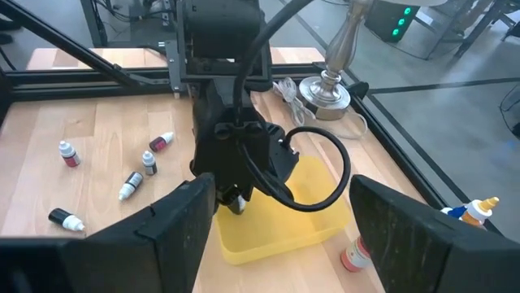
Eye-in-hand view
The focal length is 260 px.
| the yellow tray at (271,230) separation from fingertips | 32 centimeters |
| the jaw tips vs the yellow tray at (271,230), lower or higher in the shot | higher |
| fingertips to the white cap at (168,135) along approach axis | 36 centimeters |
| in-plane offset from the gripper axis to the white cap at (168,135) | 18 centimeters to the left, 10 centimeters down |
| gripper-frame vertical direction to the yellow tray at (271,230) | down |
